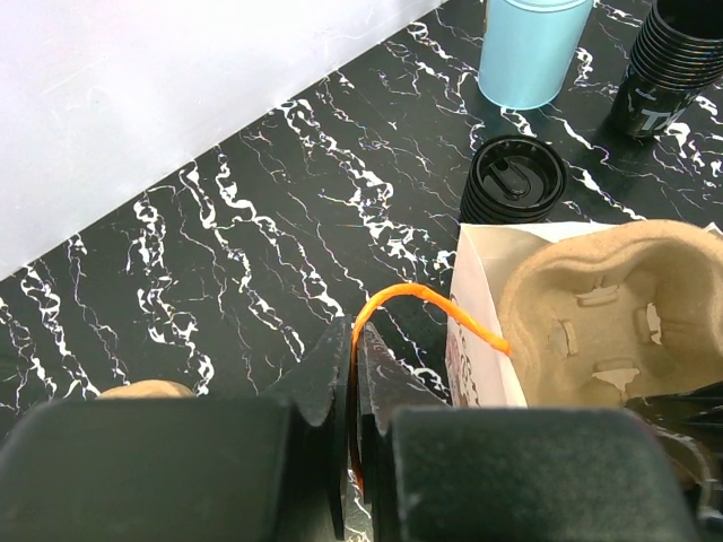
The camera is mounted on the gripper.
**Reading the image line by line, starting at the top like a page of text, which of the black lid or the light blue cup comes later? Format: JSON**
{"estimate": "the black lid"}

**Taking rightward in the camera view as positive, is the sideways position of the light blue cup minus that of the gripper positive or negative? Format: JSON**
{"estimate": "positive"}

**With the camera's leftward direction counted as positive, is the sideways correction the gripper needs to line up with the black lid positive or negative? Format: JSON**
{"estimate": "negative"}

